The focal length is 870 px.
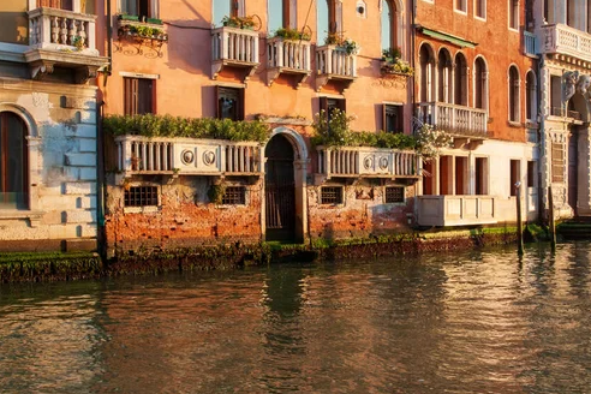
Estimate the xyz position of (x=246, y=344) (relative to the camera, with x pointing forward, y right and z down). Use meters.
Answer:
(9.37, -0.53, 1.59)

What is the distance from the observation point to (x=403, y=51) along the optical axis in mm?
21218

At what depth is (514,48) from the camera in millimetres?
25927

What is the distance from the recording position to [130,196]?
1545cm

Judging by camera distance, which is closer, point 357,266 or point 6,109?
point 6,109

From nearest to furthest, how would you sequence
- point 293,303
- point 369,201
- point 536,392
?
point 536,392
point 293,303
point 369,201

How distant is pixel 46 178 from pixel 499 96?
15.0m

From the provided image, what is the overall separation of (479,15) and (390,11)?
4.35 m

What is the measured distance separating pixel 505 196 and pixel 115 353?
1838 centimetres

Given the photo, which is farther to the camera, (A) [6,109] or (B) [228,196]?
(B) [228,196]

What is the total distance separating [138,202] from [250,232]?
2.66 metres

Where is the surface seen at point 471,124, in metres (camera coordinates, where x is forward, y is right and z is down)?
(22.80, 4.64, -1.91)

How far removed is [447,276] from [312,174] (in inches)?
169

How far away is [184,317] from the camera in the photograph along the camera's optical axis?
11.0 m

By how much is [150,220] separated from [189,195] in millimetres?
977

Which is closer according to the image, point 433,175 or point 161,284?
point 161,284

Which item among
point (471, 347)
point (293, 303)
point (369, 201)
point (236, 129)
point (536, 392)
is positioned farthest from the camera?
point (369, 201)

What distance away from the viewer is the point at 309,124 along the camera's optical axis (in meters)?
18.8

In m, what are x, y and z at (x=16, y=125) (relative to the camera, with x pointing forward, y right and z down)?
(14.06, -4.51, -1.15)

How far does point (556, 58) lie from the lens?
27296 mm

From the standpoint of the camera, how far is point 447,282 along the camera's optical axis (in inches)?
583

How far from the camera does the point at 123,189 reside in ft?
49.9

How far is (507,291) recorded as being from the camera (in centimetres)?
1374
